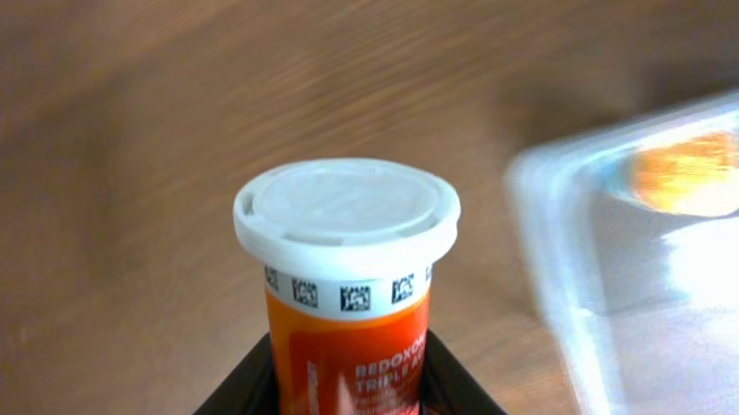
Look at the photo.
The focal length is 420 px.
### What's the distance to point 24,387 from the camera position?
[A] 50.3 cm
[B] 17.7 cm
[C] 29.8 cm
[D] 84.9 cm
[C]

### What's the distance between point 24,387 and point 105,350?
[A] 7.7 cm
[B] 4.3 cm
[A]

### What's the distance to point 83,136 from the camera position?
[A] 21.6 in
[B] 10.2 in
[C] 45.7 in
[B]

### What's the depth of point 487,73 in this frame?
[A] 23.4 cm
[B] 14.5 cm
[A]

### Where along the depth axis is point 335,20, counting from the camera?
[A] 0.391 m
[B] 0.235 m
[B]

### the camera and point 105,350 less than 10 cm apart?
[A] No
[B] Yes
[A]

